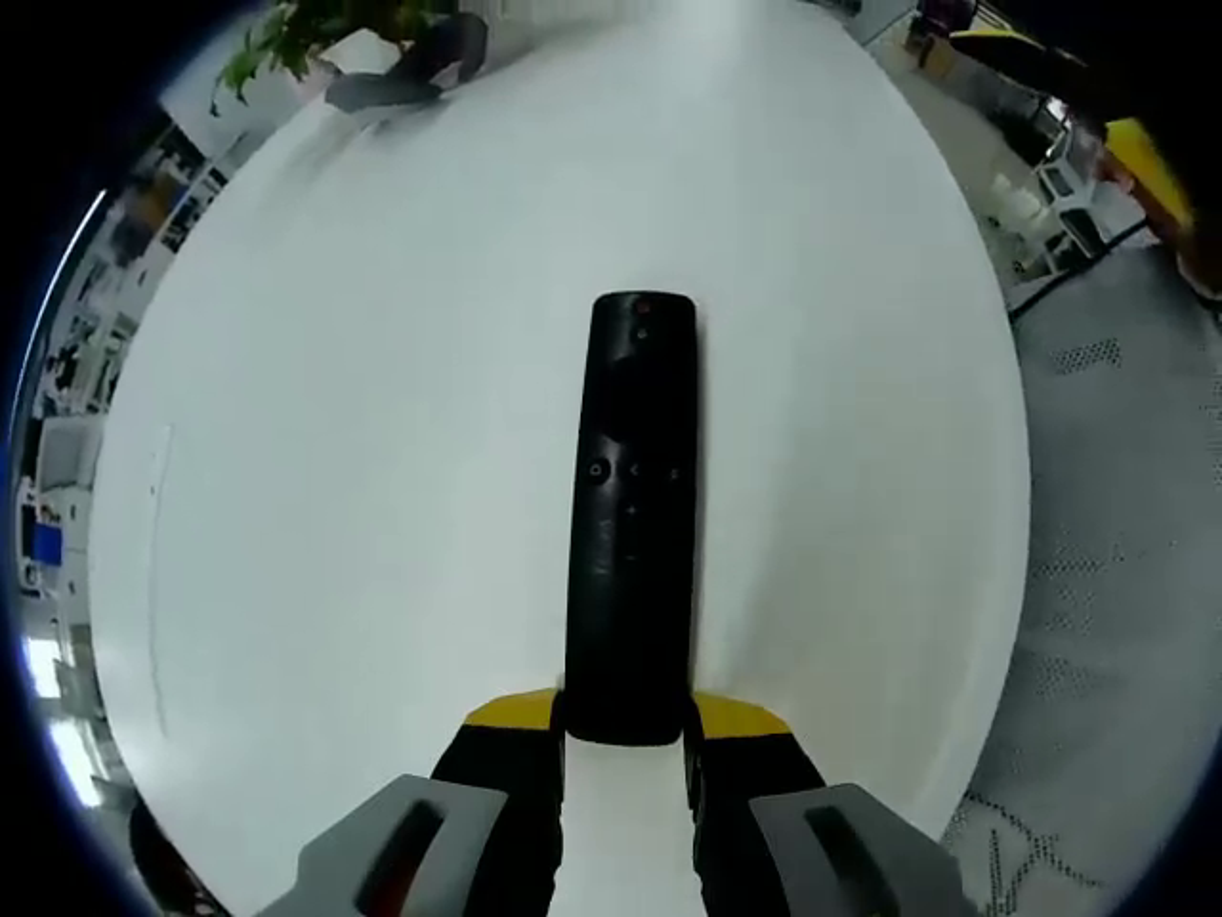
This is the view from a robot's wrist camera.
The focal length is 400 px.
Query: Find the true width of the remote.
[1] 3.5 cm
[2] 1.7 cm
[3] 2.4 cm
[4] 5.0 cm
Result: 1
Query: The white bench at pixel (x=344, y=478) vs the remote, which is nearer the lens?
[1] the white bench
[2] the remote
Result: 2
